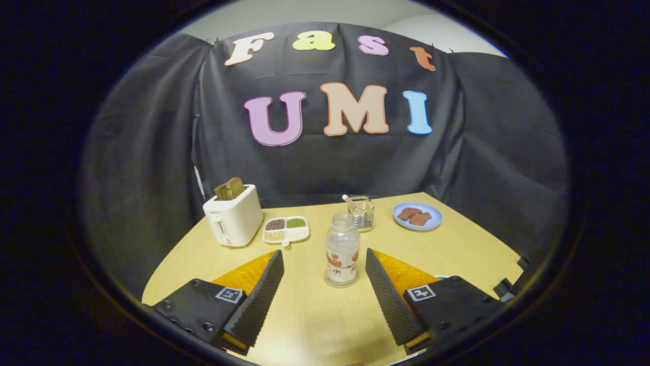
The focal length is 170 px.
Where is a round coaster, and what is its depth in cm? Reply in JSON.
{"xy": [328, 281], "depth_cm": 32.2}
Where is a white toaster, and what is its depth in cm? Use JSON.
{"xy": [233, 219], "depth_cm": 40.7}
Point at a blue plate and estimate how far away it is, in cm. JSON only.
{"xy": [432, 222], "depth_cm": 50.3}
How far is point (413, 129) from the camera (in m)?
0.781
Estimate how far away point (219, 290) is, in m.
0.061
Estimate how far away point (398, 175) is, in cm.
85.5
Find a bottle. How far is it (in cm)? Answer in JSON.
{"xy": [342, 249], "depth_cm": 25.8}
